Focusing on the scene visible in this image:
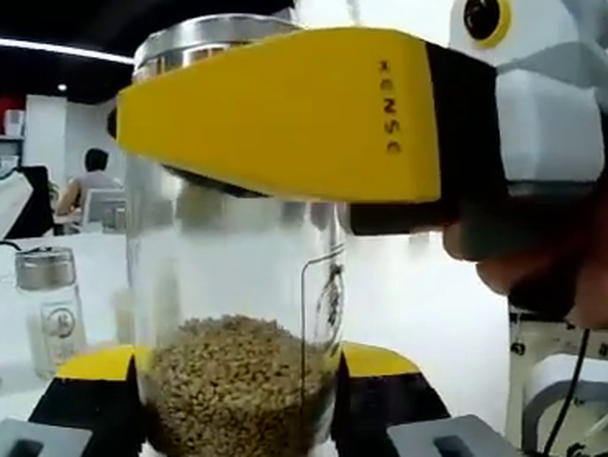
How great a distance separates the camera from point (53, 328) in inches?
6.55

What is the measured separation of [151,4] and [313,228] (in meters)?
3.854

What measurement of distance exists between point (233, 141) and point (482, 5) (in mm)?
123

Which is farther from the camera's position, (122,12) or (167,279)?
(122,12)

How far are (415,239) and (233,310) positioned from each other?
0.799 meters

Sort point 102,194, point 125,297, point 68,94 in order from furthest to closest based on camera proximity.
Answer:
point 68,94 → point 102,194 → point 125,297

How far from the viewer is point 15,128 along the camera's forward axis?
3.282 metres

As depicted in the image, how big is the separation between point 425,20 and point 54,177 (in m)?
4.863

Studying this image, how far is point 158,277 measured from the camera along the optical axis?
2.74 inches

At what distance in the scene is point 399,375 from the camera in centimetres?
9.0

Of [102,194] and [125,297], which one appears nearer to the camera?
[125,297]

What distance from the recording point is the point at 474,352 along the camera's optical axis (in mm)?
227

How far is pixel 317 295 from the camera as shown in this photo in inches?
3.01

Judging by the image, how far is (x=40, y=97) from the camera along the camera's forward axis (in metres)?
3.648

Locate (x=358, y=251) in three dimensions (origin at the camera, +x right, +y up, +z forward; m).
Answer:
(0.110, -0.047, 0.691)

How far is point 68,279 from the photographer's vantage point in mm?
179

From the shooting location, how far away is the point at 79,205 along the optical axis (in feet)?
7.687

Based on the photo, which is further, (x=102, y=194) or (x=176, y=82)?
(x=102, y=194)

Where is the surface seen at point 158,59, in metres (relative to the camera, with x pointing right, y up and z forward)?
(-0.028, 0.034, 0.058)

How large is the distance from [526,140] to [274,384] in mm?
68

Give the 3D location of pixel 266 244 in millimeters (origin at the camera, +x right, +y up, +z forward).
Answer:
(-8, -3, 69)

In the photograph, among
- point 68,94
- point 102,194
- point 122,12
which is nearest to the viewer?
point 102,194

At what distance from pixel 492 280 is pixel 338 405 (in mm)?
73
